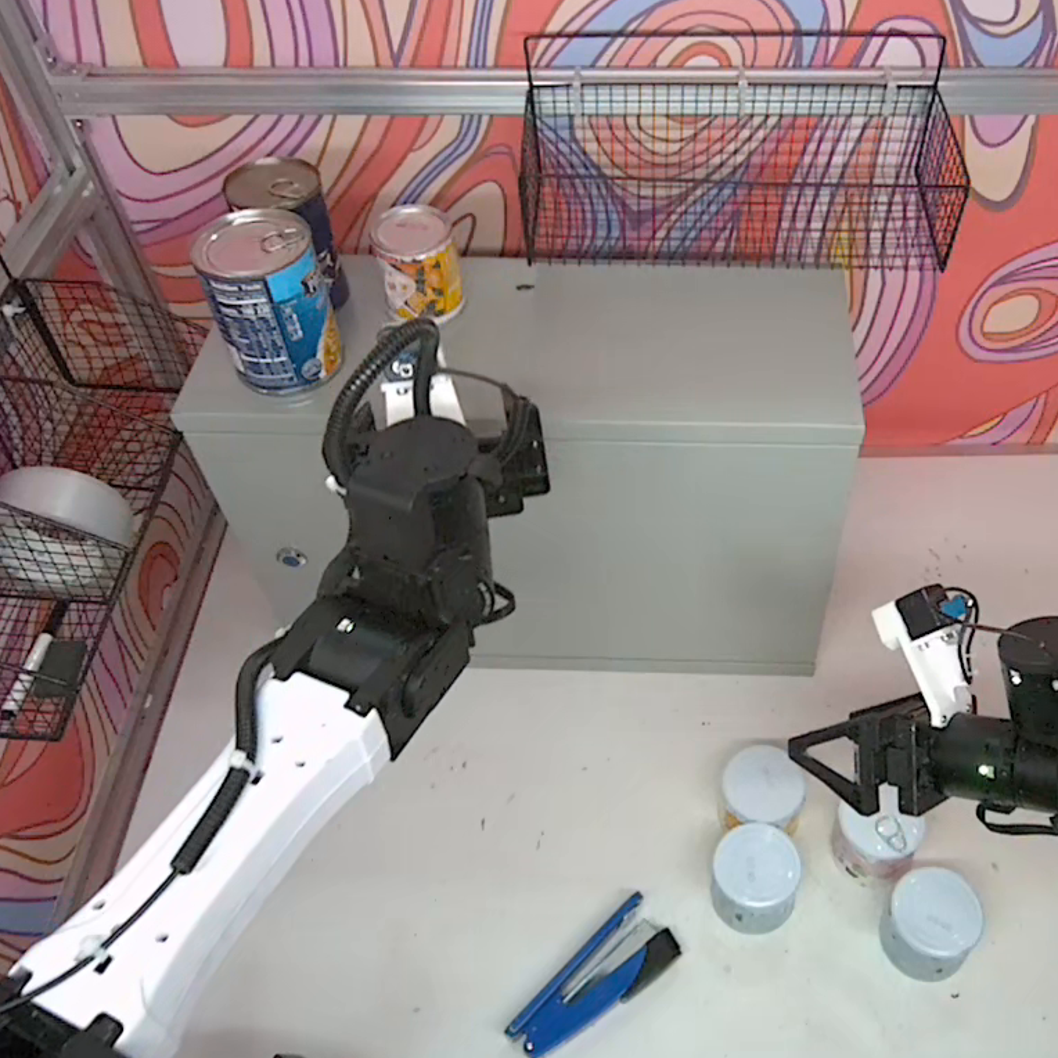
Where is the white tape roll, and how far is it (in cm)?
(56, 521), 72.9 cm
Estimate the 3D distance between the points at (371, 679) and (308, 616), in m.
0.057
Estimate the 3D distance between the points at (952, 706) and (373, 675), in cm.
38.8
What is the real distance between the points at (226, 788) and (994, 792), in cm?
45.9
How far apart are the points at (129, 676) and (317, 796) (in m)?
0.695
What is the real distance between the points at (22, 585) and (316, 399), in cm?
25.5
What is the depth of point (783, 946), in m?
0.862
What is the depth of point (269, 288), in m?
0.715
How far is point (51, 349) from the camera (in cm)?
88.4
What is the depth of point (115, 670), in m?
1.038
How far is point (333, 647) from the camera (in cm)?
53.1
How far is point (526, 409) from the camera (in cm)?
69.1
